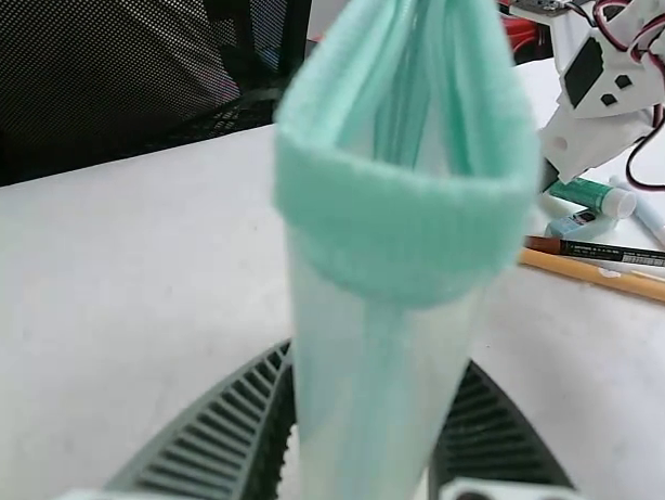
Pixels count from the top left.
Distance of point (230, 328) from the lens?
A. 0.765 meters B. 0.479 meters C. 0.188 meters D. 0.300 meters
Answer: D
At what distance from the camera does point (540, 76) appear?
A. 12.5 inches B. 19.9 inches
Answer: B
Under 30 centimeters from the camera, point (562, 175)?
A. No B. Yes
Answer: A
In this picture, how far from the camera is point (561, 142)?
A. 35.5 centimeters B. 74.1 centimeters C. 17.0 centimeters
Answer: A
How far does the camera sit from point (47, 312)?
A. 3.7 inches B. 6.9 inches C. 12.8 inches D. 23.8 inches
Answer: C
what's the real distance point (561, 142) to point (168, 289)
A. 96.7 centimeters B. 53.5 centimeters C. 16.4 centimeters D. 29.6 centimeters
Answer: D
